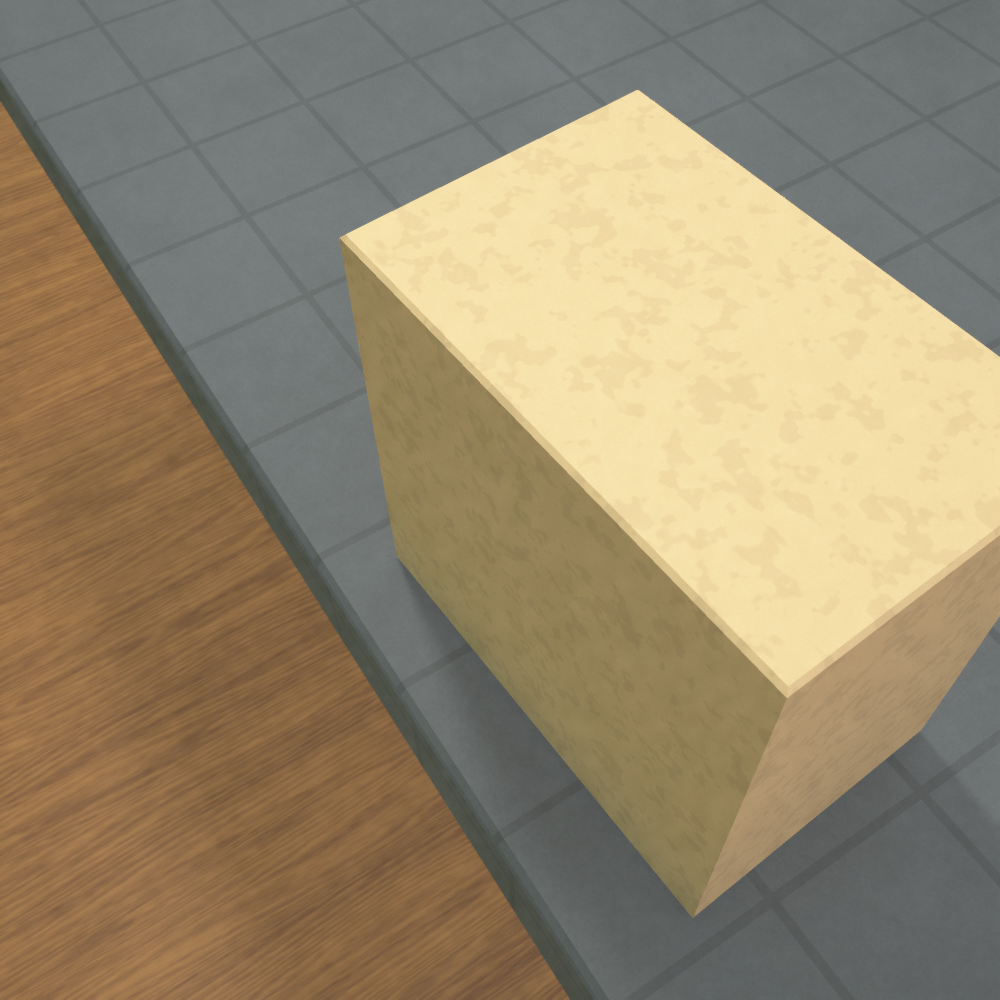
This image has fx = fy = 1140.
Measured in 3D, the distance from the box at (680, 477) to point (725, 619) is 0.9 inches.
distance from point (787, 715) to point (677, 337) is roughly 2.2 inches
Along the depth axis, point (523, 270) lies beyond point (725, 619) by 1.4 inches.
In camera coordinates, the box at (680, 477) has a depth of 6.0 inches.
